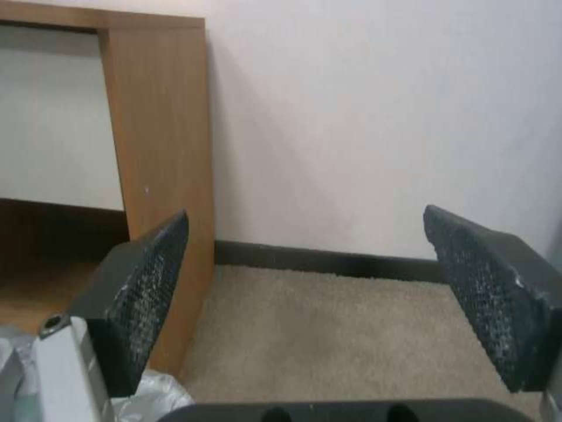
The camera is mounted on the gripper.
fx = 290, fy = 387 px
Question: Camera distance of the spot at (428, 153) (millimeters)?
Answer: 645 millimeters

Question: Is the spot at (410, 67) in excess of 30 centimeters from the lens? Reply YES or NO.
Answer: YES

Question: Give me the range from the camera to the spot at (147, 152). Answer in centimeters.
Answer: 36.9 centimeters

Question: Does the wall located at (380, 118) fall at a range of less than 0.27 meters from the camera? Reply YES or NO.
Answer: NO

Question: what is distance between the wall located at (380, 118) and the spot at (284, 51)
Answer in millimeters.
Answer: 236 millimeters

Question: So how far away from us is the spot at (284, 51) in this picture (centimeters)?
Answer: 58.6 centimeters

